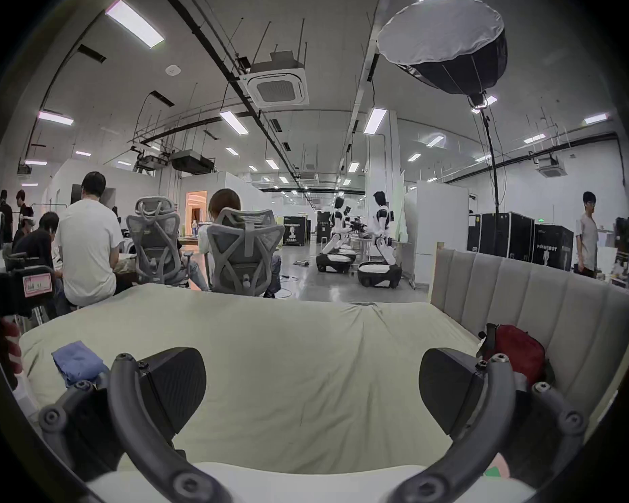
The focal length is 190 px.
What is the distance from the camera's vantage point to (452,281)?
818mm

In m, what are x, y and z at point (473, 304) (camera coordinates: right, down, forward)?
(0.704, 0.230, 0.637)

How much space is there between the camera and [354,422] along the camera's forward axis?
310 millimetres

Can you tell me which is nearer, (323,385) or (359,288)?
(323,385)

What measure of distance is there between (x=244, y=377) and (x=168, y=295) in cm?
85.5

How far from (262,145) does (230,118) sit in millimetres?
3564

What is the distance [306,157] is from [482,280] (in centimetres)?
828.4

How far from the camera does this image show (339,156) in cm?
741.3

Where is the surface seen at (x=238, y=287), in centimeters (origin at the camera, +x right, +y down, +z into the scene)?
(-54.5, 25.7, 129.7)

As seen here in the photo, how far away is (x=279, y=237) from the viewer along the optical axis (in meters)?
1.315

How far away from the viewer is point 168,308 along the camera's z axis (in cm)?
78.4

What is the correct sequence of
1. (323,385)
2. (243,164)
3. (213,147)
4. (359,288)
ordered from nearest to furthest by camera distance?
(323,385), (359,288), (213,147), (243,164)

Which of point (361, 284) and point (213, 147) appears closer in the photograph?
point (361, 284)

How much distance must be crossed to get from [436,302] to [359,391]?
0.798 meters

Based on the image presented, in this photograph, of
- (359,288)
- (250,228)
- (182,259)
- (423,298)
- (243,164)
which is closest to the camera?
(250,228)

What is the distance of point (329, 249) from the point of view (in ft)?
12.744

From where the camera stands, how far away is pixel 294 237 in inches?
288.51

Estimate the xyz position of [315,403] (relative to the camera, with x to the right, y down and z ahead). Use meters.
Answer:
(0.002, 0.371, 0.375)

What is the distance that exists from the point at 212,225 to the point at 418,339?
1.221 metres

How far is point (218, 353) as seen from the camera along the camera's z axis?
1.739ft

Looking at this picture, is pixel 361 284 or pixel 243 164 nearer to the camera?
pixel 361 284

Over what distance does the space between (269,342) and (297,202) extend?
7595mm

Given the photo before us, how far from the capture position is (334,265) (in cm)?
375.2
